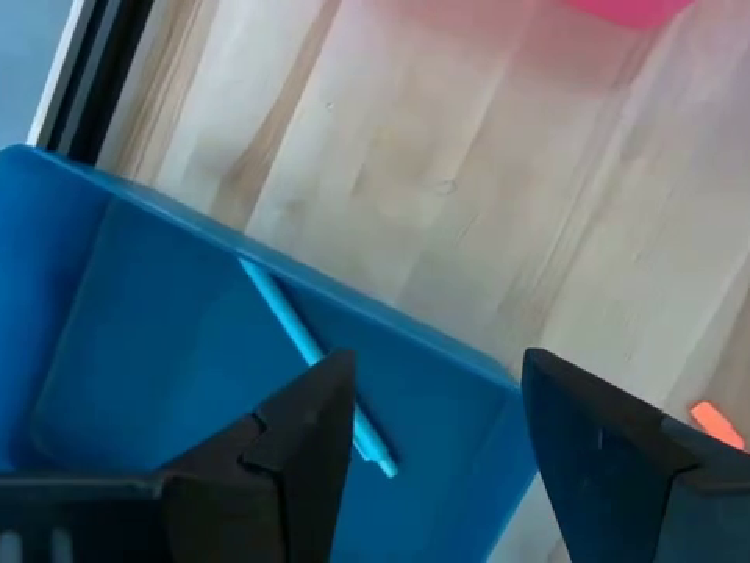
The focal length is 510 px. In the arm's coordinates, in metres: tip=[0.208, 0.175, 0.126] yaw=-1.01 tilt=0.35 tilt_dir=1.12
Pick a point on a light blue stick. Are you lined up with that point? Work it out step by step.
Light blue stick: pixel (369, 443)
Spot straight below the gripper: (478, 311)
Gap right in the image ≈ -0.052 m
Gap up in the image ≈ -0.066 m
Image right, in the arm's axes = (cos(yaw), sin(yaw)) = (cos(-1.01), sin(-1.01)) = (0.532, -0.847)
Image up, in the arm's axes = (-sin(yaw), cos(yaw)) = (0.847, 0.532)
Move = gap right · image right + gap up · image up = -0.052 · (0.532, -0.847) + (-0.066) · (0.847, 0.532) = (-0.084, 0.009) m
New position = tip + move = (0.208, 0.175) + (-0.084, 0.009) = (0.124, 0.184) m
Distance to move = √((-0.084)² + 0.009²) = 0.084 m
Lined up (within 0.02 m)? 0.084 ≥ 0.02, so no
